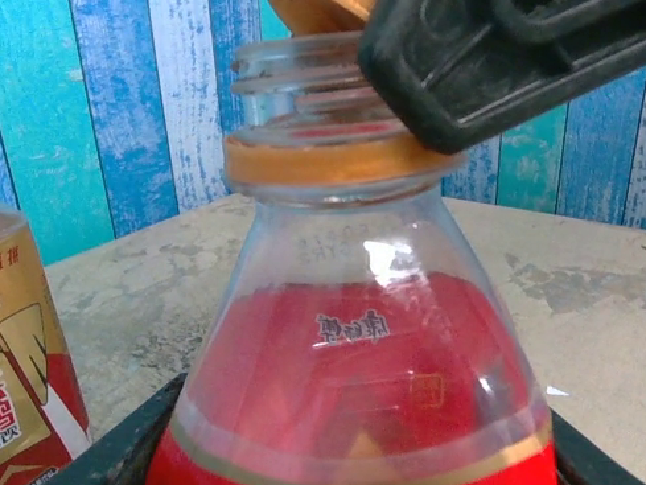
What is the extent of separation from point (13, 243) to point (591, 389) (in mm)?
338

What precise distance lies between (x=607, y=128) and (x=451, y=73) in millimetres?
666

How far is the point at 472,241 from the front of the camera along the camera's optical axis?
0.557m

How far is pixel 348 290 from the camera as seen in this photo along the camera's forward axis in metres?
0.060

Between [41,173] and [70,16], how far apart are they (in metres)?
0.162

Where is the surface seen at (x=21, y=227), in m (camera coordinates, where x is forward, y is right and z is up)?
(0.236, -0.137, 0.007)

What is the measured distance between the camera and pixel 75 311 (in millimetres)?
440

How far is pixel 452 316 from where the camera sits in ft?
0.208

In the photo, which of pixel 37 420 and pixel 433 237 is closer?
pixel 433 237

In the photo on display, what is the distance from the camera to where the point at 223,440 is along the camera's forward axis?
6.0 centimetres

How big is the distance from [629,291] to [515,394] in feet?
1.495

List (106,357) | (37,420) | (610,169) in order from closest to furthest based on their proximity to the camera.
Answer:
(37,420) → (106,357) → (610,169)

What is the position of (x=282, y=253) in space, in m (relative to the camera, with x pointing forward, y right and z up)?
(0.063, -0.005, -0.001)

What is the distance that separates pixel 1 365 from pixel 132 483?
206 millimetres

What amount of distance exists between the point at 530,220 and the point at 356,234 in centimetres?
60.5

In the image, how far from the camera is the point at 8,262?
0.741 feet

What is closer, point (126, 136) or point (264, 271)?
point (264, 271)

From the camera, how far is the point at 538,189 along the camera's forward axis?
2.249 feet

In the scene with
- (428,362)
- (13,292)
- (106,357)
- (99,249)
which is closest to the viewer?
(428,362)

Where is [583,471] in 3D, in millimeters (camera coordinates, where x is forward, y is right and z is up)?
(61, 31, -27)

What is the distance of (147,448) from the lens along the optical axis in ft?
0.218

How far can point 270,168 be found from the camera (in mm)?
60

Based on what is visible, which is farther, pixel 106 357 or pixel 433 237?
pixel 106 357
